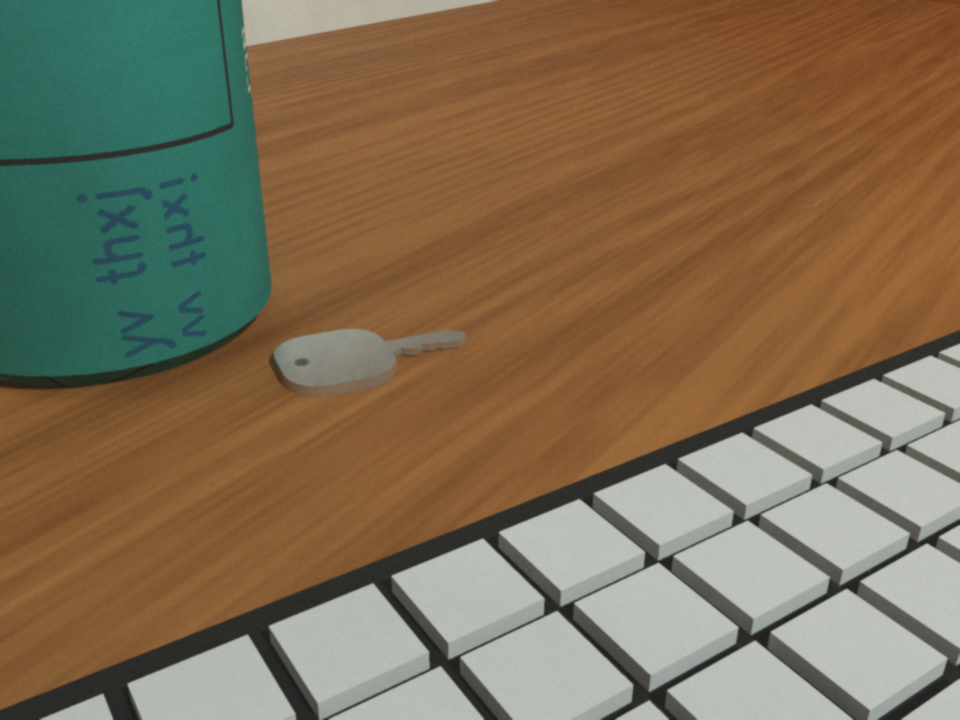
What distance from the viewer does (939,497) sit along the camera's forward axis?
157 mm

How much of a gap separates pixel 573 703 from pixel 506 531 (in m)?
0.035

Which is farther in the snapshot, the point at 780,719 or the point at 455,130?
the point at 455,130

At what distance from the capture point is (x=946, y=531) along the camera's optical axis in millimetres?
154

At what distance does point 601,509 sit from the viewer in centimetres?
15.7

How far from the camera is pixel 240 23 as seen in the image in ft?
0.726

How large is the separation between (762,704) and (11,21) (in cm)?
17.5

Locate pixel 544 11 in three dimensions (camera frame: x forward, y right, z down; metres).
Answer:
(0.778, 0.053, -0.285)

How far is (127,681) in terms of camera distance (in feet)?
0.410

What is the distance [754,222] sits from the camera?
32.7cm

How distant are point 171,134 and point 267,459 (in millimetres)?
73

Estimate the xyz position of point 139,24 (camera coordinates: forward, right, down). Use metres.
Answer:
(0.191, -0.068, -0.067)

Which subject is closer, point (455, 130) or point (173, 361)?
point (173, 361)

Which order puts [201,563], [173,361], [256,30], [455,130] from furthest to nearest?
[256,30]
[455,130]
[173,361]
[201,563]

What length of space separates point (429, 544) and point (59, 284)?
109 mm

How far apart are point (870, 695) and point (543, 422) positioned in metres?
0.101

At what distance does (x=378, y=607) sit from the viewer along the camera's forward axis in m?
0.133

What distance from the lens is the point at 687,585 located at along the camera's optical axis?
14.2cm

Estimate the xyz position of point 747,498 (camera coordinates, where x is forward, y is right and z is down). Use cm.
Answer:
(15.7, 4.4, 2.3)

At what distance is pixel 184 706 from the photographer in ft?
0.386

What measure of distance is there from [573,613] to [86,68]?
0.141 meters

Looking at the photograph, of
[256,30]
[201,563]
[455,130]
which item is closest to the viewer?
[201,563]

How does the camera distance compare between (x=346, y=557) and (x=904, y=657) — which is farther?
(x=346, y=557)
